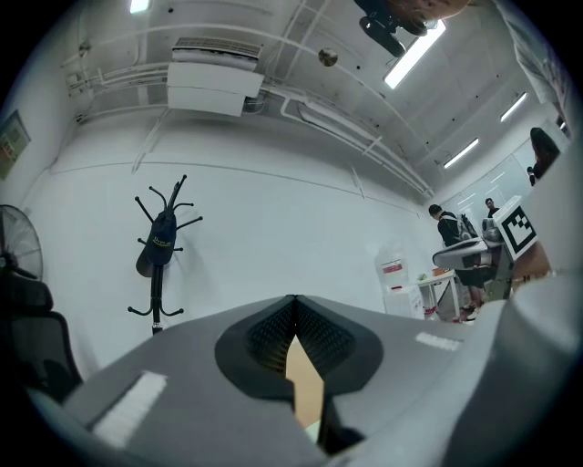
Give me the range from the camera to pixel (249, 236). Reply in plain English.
Pixel (249, 236) appears at a camera distance of 904 millimetres.

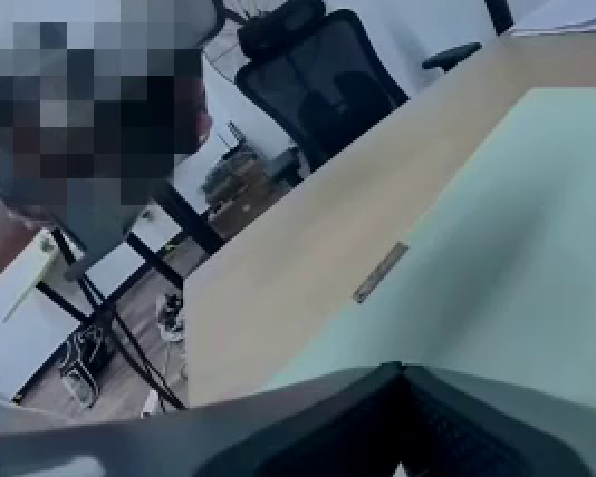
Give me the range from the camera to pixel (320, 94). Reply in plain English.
Pixel (320, 94) appears at a camera distance of 1128 millimetres.

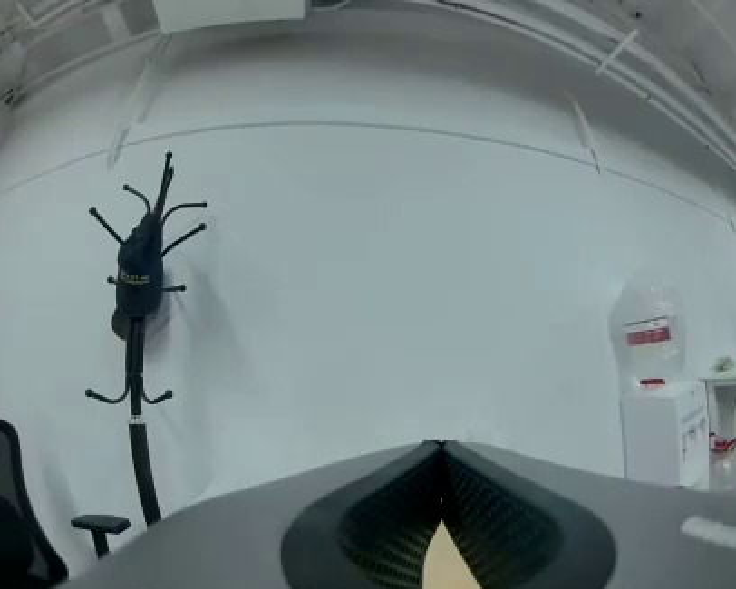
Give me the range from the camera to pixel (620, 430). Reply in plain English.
Pixel (620, 430) appears at a camera distance of 766 millimetres.

